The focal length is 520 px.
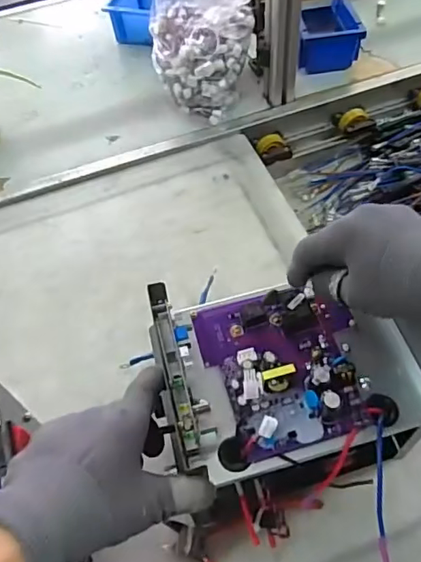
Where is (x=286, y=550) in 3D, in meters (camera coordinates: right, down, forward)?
(0.068, 0.240, 0.495)

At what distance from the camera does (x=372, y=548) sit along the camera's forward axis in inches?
19.38

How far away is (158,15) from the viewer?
2.393 ft

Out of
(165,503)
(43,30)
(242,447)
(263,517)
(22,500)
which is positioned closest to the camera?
(22,500)

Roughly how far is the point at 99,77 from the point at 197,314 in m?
0.60

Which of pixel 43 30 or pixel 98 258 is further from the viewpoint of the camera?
pixel 43 30

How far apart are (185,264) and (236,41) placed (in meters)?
0.34

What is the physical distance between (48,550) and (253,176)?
22.08 inches

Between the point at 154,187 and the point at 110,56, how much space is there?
1.129 feet

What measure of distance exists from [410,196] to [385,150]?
0.317ft

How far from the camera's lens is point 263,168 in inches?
29.74

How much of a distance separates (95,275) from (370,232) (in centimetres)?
41.0

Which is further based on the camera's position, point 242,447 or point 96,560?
point 96,560

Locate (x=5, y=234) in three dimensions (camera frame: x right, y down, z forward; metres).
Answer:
(-0.284, -0.066, 0.719)

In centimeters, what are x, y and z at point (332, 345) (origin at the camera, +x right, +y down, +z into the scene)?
(10.1, 5.2, 44.1)

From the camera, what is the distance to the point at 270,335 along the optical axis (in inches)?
17.76

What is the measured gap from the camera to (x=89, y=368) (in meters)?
0.61

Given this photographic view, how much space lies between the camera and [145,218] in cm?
71.1

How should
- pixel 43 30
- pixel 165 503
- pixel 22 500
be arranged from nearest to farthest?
pixel 22 500
pixel 165 503
pixel 43 30

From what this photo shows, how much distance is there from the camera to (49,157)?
31.00 inches

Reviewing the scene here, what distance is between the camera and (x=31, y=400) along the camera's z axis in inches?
22.93

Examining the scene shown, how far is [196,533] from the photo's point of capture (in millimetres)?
502

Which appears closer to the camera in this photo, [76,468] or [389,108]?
[76,468]
